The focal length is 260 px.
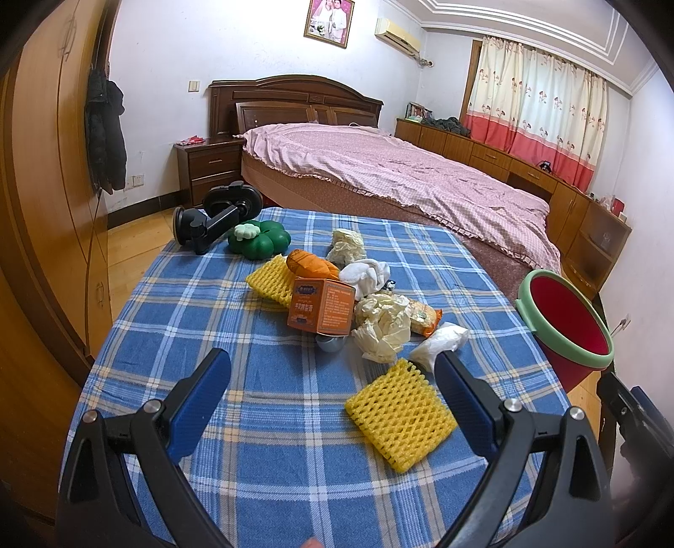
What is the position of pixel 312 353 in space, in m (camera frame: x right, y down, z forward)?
(-0.021, 0.075, 0.250)

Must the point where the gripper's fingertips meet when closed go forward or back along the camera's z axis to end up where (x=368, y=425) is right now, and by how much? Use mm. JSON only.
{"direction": "forward", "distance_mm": 50}

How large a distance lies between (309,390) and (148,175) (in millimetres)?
2024

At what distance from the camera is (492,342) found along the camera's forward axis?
0.931 feet

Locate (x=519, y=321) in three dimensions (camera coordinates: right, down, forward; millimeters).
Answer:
(282, 66, 318)

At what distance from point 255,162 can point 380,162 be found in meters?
0.794

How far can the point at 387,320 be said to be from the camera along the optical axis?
0.793 ft

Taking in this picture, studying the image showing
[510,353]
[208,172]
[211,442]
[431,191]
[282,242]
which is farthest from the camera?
[208,172]

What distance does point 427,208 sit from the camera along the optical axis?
3.013 ft

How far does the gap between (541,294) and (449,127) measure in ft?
10.313

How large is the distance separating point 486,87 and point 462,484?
3.775 metres

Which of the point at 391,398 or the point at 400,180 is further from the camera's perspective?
the point at 400,180

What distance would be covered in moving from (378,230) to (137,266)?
1.340 meters

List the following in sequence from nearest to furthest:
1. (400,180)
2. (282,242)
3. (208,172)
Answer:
1. (282,242)
2. (400,180)
3. (208,172)

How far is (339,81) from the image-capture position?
2.095 m

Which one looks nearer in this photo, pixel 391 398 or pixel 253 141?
pixel 391 398

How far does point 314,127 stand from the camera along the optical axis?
190.1 cm

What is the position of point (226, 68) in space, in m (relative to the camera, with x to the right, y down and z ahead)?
(-0.836, -1.618, 1.374)

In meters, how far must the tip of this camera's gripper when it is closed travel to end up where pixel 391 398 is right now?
0.110

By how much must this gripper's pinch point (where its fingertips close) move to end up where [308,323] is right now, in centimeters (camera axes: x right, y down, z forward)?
(-2.3, 0.6, 10.0)

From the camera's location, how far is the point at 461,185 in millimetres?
1264

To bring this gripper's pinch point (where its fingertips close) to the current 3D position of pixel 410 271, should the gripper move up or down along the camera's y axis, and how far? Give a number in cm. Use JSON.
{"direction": "up", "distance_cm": 4.6}

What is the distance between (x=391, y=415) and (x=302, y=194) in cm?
127.6

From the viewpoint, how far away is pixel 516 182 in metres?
2.329

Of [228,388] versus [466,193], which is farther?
[466,193]

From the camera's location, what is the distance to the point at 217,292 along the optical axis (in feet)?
0.981

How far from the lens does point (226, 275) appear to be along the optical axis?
32.7cm
